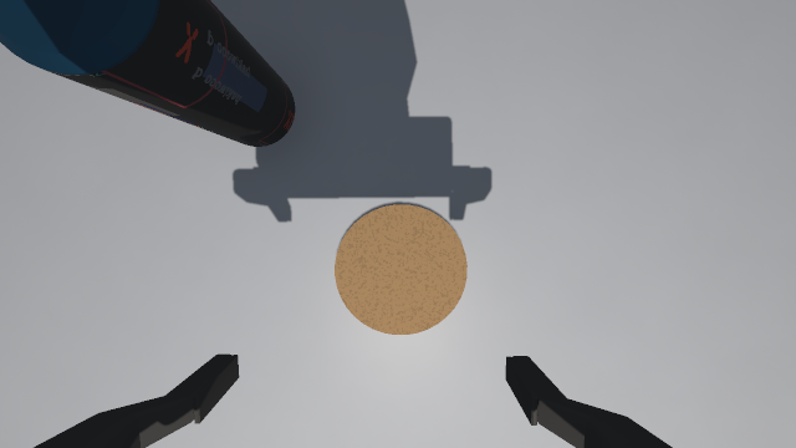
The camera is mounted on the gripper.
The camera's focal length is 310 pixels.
Based on the wrist camera, what up or down move of the end effector aligns it with point x=91, y=169? (in cm) No need to be exact. Answer in a sentence.
The gripper's vertical error to point x=91, y=169, expressed in its own frame, is 8 centimeters up.

pointing at the can at pixel x=157, y=60: required horizontal and vertical move
(in cm) No need to be exact. Answer in a sentence.
The alignment correction needed for the can at pixel x=157, y=60 in the gripper's frame is 7 centimeters to the left and 11 centimeters up.

does the tool need to go right to center on point x=91, y=169
True or false?
False.

whats the distance gripper tips -> the coaster at pixel x=401, y=269
(in cm) No need to be exact. Answer in a sentence.
Distance from the claw tips to the coaster at pixel x=401, y=269 is estimated at 11 centimeters.

